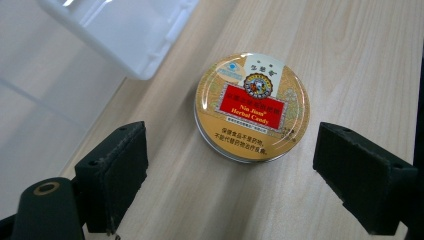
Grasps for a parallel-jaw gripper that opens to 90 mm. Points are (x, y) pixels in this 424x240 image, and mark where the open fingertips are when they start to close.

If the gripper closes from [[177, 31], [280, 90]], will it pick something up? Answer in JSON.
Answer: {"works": false, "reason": "finger_hits_object"}

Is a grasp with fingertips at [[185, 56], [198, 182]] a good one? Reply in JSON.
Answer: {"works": false, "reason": "slips"}

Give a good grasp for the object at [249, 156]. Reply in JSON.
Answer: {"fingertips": [[192, 80], [305, 148]]}

